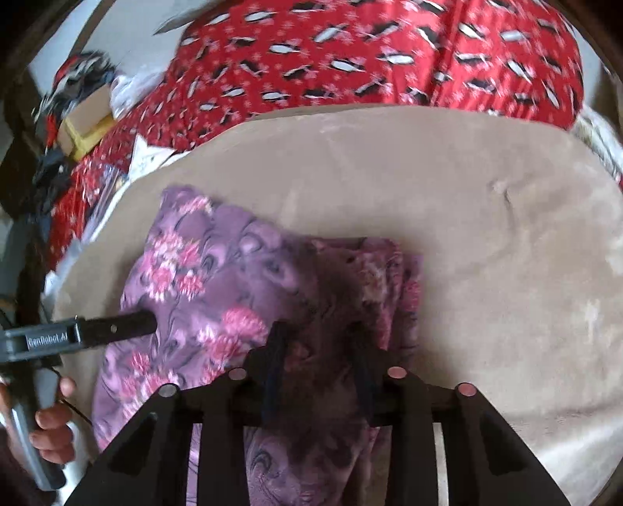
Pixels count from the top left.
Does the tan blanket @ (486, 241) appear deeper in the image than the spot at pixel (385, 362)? Yes.
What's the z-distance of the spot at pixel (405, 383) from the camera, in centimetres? 6.8
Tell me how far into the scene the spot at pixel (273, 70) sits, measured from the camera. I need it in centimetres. 31.0
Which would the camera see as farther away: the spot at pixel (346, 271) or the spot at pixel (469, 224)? spot at pixel (469, 224)
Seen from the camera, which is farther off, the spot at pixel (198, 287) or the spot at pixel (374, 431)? spot at pixel (198, 287)
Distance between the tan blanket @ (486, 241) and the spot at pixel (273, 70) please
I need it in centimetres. 41.5
